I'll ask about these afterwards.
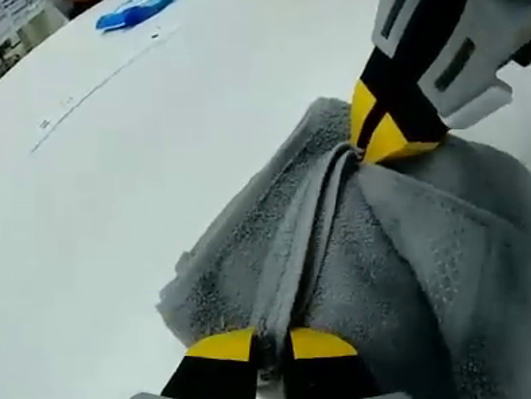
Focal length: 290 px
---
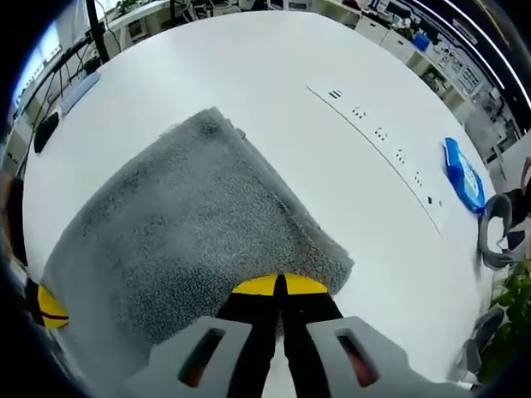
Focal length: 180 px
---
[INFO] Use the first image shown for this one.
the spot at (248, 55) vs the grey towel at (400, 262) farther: spot at (248, 55)
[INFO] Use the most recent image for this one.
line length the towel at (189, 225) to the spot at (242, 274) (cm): 5
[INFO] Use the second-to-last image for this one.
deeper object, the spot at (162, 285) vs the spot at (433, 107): spot at (162, 285)
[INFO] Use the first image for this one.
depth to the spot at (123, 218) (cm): 19
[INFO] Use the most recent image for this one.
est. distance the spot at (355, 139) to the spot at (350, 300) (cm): 17
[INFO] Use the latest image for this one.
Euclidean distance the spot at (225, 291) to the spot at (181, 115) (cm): 18
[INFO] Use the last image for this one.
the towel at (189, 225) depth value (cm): 12
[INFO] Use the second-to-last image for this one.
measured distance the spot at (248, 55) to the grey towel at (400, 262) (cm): 26
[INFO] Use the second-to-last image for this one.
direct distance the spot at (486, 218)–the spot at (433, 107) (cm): 7
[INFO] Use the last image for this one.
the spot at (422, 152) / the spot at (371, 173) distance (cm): 15
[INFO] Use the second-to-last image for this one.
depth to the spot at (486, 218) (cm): 12
